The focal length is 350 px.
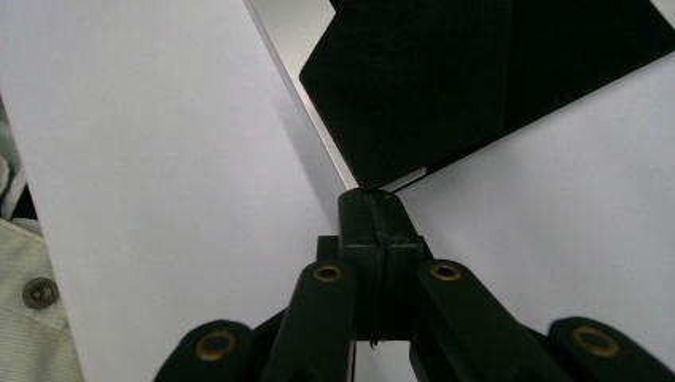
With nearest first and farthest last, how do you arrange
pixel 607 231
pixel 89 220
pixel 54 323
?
pixel 607 231, pixel 89 220, pixel 54 323

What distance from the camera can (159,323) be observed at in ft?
0.426

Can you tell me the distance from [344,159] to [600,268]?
0.095 m

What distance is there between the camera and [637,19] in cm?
12.7

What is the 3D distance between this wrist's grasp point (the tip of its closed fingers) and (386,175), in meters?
0.014

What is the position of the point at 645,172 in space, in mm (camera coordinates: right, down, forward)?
(109, -6, 121)

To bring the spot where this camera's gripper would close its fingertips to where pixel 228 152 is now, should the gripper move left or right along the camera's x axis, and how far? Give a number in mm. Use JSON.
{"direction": "left", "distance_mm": 52}

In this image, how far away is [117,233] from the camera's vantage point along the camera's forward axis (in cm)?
13.8

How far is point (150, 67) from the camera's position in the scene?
0.150 meters

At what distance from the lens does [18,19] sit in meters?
0.162

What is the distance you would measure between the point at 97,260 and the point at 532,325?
164mm

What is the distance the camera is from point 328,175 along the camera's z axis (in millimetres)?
133

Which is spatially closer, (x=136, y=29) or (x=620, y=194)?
(x=620, y=194)

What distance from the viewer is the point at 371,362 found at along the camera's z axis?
4.69 inches

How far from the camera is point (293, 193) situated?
5.23 inches

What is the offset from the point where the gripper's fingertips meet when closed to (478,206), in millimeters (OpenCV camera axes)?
(42, -1, 12)

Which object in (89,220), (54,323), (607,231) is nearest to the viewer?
(607,231)

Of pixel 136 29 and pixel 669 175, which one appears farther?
pixel 136 29

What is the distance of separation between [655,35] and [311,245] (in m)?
0.146

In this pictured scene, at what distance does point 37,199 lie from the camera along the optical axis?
0.475ft

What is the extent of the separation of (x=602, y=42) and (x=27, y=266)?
29.4cm

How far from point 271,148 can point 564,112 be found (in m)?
0.111

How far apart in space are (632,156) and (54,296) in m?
0.281

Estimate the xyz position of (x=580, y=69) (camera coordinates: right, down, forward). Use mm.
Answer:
(89, -44, 125)

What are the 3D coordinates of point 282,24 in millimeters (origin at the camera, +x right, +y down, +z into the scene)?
(-23, -70, 145)

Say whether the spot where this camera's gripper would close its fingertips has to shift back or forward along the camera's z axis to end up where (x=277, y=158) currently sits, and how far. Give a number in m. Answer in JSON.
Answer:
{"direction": "forward", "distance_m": 0.024}

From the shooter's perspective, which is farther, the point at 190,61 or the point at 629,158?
the point at 190,61
